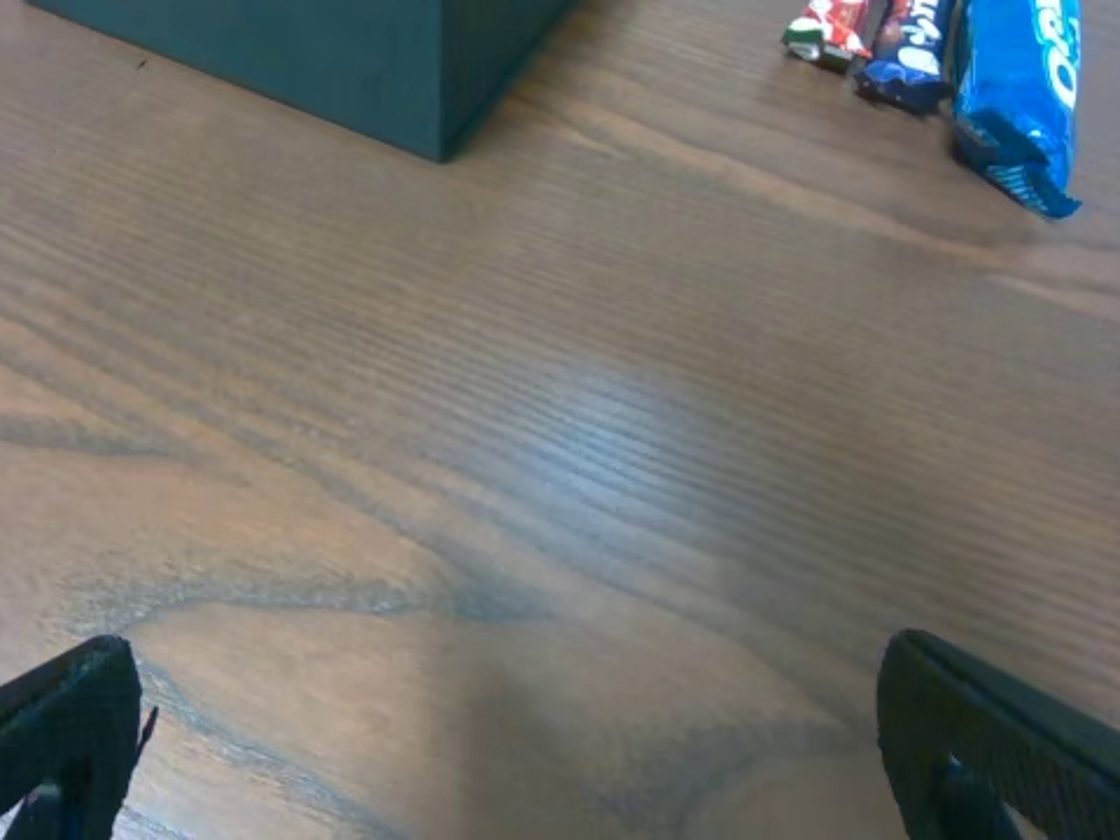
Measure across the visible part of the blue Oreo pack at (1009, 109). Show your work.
Real size ≈ 4.1 cm
Edges: (955, 109), (1074, 109)
Apparent size = 1074 − 955 = 119 px
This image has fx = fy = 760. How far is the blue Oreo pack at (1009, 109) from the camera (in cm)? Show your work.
Distance from the camera = focal length × real size ÷ apparent size = 760 × 4.1 ÷ 119 = 26.2 cm
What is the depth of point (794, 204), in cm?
28.6
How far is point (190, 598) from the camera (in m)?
0.19
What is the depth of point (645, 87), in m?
0.32
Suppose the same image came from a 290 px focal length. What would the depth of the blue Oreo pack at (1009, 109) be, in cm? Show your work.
Distance from the camera = focal length × real size ÷ apparent size = 290 × 4.1 ÷ 119 = 10.0 cm
